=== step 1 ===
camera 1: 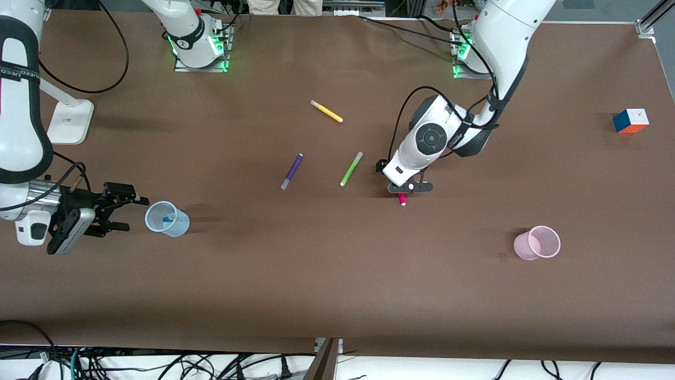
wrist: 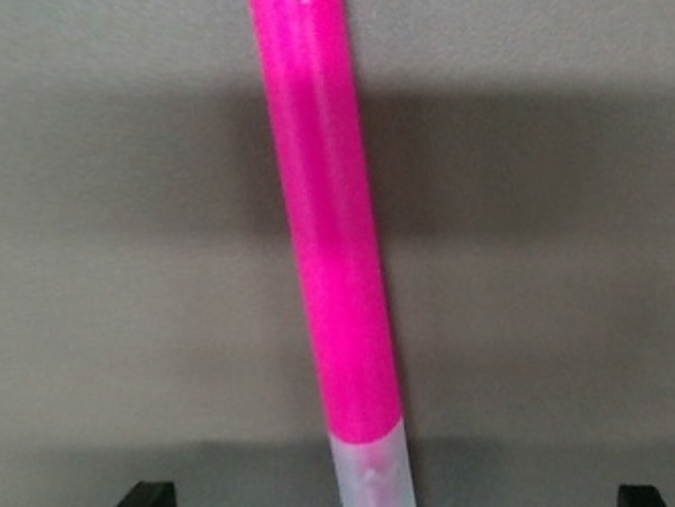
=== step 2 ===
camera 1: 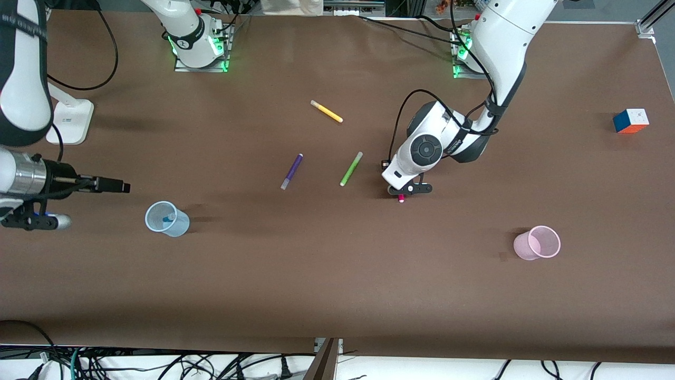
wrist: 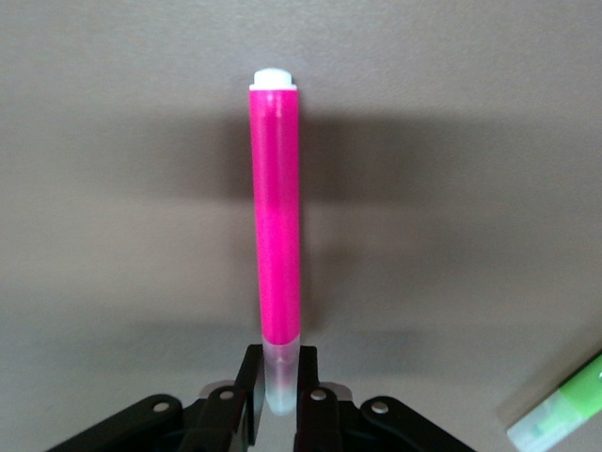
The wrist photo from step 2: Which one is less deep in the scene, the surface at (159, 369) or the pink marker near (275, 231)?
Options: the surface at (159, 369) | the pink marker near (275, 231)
the pink marker near (275, 231)
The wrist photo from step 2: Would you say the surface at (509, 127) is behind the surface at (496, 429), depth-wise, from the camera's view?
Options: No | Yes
No
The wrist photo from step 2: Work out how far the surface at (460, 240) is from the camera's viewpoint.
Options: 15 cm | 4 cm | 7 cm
15 cm
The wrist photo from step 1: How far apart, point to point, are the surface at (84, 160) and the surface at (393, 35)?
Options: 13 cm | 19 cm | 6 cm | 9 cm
6 cm
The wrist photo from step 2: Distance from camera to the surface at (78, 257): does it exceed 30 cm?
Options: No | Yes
No
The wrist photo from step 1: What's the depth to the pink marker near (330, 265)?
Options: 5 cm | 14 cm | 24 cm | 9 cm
14 cm
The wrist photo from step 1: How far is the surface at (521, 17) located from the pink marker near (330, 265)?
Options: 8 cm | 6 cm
6 cm
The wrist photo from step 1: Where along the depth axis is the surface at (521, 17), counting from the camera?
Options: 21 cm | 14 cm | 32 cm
14 cm
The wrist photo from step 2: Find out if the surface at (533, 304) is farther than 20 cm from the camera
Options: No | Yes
No
